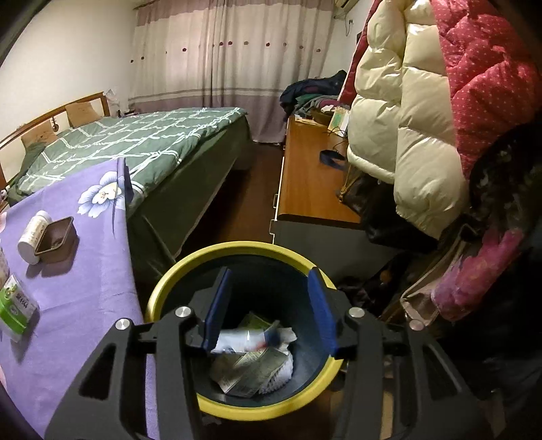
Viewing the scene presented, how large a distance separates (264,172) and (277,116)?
3.167ft

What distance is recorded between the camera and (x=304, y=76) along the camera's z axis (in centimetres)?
224.5

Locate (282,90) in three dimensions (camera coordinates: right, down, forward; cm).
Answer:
(16.6, -168.8, 229.9)

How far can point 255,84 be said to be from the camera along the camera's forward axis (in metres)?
2.291

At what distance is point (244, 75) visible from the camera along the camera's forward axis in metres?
2.231

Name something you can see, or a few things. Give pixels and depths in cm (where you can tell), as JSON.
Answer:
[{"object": "yellow-rimmed dark bin", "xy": [237, 249], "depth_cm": 29.3}, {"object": "wooden desk", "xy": [305, 176], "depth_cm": 76.3}, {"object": "white wrapper", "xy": [252, 340]}]

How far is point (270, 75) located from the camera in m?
2.201

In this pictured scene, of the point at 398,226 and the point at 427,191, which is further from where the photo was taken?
the point at 398,226

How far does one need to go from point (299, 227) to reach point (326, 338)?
51.6 cm

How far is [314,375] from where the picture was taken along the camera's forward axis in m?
0.176

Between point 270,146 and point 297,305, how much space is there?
8.828 feet

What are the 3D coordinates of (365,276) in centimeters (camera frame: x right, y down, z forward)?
(35.1, 20.2, 68.1)

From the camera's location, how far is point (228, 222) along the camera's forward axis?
1459mm

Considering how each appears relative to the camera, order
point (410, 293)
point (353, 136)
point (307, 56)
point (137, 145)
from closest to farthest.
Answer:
point (410, 293) < point (353, 136) < point (137, 145) < point (307, 56)

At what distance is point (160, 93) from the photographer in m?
2.360

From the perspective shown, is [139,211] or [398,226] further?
[139,211]

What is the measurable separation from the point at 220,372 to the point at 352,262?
53.1cm

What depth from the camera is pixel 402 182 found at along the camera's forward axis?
0.765 feet
